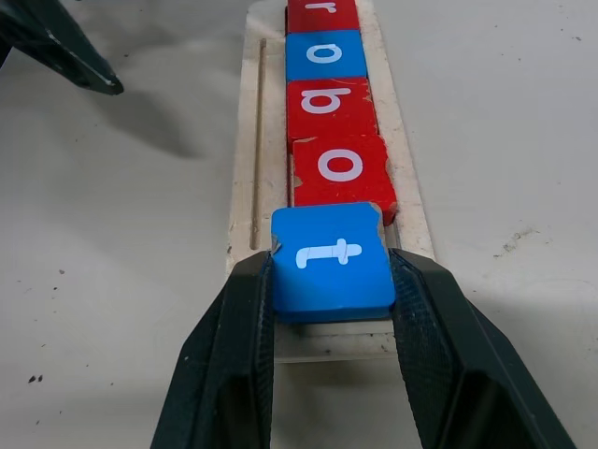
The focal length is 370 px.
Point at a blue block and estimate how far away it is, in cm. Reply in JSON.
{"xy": [333, 276], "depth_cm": 8.9}
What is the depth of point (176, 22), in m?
0.181
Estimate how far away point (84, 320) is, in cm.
10.4
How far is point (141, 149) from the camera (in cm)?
13.6
